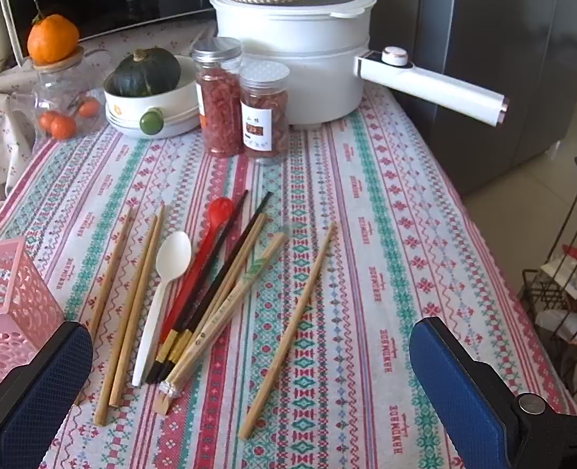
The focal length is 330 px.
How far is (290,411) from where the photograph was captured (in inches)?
10.55

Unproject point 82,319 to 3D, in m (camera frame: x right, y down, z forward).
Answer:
(-0.188, 0.082, 0.315)

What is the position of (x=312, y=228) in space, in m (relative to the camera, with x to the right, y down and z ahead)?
(0.026, -0.006, 0.412)

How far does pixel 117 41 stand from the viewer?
58.3cm

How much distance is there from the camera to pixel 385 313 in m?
0.33

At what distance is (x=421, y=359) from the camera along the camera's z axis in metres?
0.11

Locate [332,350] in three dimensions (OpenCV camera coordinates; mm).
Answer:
(37, 95, 307)

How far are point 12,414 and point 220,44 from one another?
0.44 m

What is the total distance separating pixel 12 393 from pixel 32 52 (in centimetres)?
55.4

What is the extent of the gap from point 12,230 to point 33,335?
222 mm

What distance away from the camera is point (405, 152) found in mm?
514

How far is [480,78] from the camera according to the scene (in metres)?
0.64

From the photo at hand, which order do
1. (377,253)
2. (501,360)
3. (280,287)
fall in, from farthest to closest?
(377,253), (280,287), (501,360)

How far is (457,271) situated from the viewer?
364 millimetres

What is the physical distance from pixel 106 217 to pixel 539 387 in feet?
1.56

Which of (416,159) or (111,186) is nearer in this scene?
(111,186)

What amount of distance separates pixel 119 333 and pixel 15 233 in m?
0.22

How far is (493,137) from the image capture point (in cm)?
81.7

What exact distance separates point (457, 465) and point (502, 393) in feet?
0.70

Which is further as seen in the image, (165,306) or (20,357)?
(165,306)

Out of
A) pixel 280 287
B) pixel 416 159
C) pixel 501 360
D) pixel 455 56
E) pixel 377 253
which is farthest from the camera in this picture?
pixel 455 56

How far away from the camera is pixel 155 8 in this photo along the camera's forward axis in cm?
57.1

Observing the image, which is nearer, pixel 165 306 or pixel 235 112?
pixel 165 306
